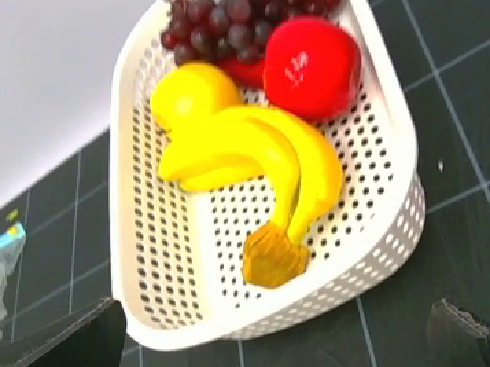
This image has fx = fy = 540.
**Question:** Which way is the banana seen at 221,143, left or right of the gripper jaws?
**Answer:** Left

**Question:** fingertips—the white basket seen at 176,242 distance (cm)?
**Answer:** 31.6 cm

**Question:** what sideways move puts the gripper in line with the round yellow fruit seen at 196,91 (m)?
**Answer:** 0.070 m to the left

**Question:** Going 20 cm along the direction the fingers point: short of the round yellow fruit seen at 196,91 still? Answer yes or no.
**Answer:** Yes

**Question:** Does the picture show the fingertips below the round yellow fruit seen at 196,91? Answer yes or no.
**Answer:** Yes

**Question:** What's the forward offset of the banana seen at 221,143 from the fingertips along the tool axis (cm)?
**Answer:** 23.9 cm

